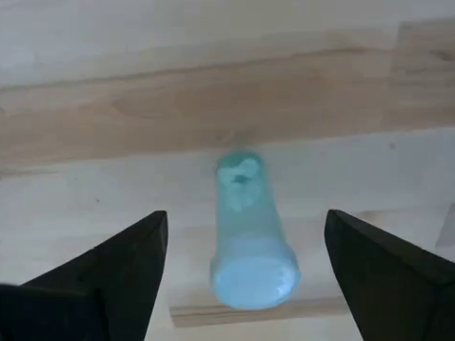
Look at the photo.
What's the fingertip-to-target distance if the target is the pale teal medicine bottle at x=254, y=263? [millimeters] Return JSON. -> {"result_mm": 22}
